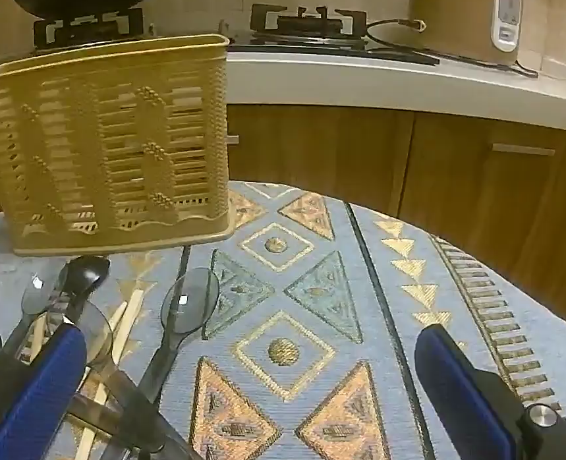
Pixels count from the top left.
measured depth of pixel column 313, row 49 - 50.2 cm
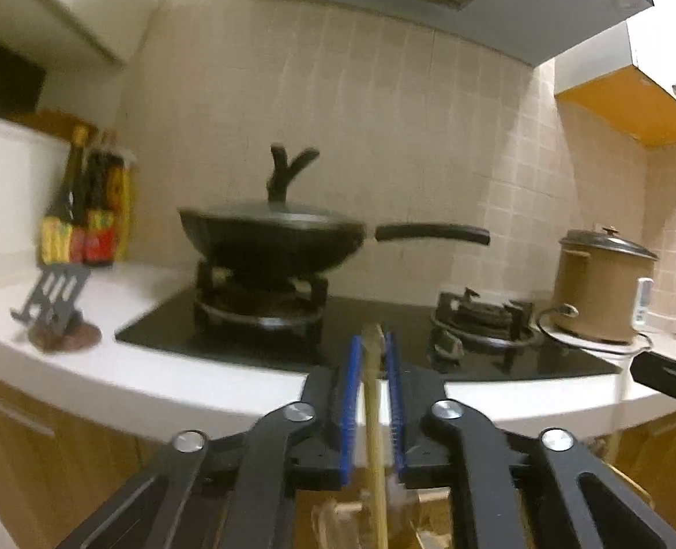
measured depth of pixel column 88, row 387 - 25.5 cm
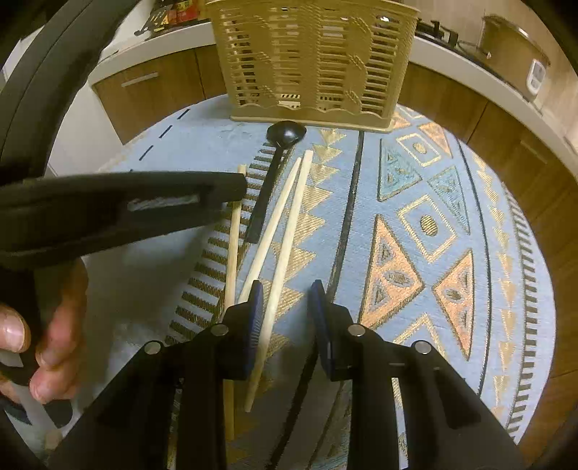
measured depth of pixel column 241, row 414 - 9.4 cm
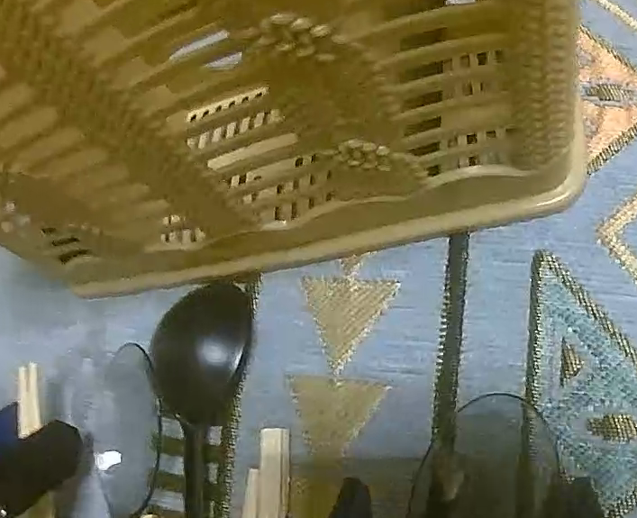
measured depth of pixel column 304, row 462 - 13.9 cm
